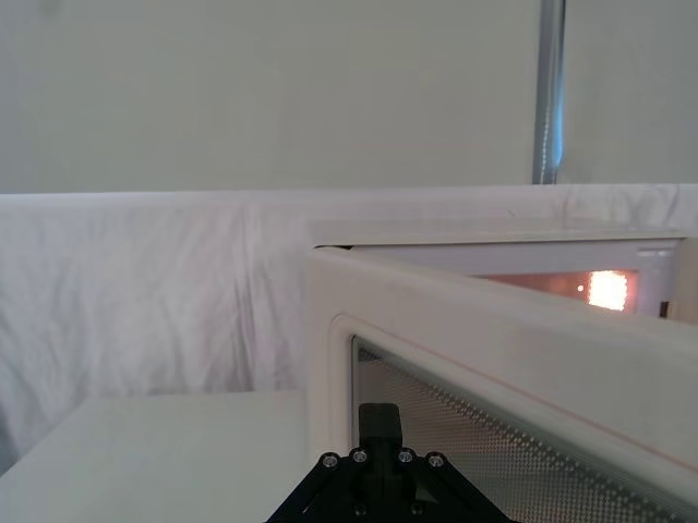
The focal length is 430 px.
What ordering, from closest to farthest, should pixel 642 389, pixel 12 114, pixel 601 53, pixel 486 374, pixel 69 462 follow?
1. pixel 642 389
2. pixel 486 374
3. pixel 69 462
4. pixel 12 114
5. pixel 601 53

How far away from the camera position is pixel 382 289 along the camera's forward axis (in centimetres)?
25.4

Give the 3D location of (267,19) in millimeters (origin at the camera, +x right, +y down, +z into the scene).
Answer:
(-168, -485, 853)

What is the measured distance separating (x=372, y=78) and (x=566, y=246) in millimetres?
672

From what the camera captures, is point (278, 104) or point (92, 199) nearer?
point (92, 199)

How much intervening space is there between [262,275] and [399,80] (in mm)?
516

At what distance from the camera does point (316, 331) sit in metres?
0.34

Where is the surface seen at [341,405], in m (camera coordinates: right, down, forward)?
(-0.007, 0.103, 0.309)

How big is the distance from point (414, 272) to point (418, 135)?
752 millimetres

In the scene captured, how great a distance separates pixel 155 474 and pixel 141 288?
0.31m

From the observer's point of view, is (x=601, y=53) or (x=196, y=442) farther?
(x=601, y=53)

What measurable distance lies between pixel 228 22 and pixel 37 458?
79.3 centimetres

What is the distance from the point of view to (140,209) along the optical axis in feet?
2.19

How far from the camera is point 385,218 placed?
0.69 meters

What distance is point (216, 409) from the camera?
1.977ft

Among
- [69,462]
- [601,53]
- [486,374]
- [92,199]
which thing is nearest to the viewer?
[486,374]

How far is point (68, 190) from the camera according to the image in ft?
2.81

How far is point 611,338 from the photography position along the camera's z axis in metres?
0.14

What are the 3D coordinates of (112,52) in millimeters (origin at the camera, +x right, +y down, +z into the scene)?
(-462, -406, 826)

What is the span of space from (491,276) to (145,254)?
0.54 metres

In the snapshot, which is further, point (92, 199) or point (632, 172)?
point (632, 172)

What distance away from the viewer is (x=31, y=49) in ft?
2.66

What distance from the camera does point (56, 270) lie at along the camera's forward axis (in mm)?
666
